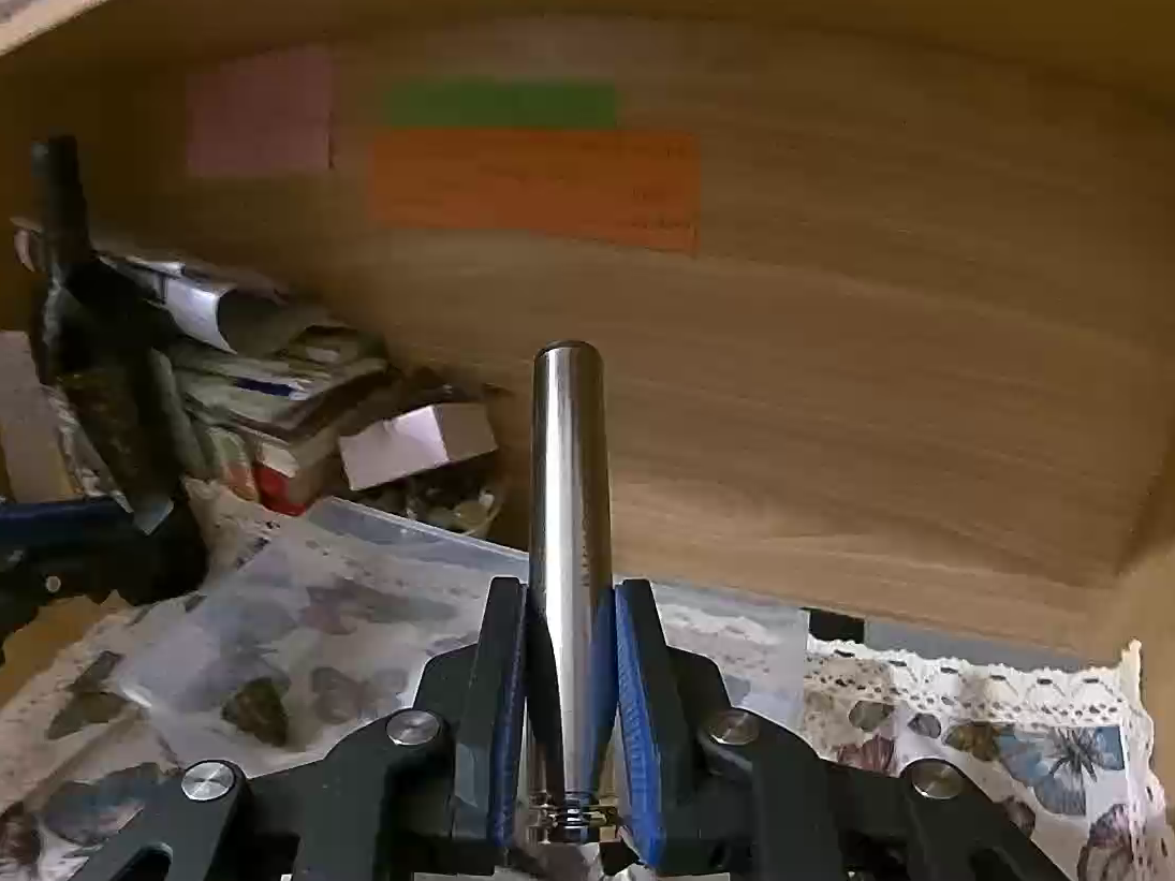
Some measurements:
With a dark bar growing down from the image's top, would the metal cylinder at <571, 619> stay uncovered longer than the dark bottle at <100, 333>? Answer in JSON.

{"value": "yes"}

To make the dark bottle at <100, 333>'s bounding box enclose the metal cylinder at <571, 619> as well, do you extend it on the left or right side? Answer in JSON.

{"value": "right"}

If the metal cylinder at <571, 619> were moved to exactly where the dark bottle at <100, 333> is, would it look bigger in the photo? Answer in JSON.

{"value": "no"}

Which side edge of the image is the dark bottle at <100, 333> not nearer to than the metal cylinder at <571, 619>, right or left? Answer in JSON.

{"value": "right"}

